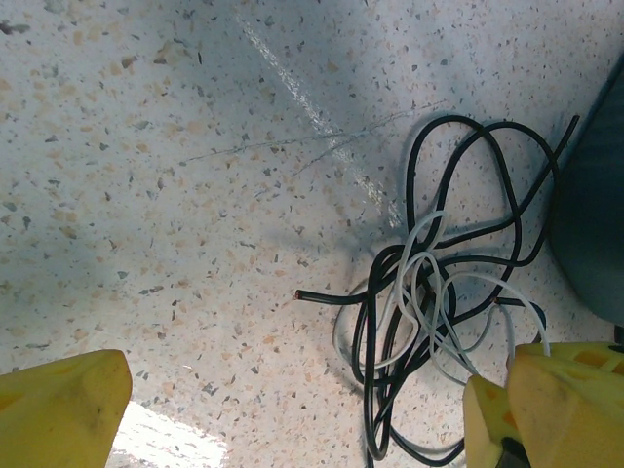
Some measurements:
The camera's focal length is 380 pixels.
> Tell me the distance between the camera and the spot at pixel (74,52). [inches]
4.0
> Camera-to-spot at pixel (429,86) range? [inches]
6.6
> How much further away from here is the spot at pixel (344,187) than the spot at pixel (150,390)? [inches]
1.1
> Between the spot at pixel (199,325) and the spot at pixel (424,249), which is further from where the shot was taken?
spot at pixel (424,249)
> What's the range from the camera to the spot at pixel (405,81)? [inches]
6.3
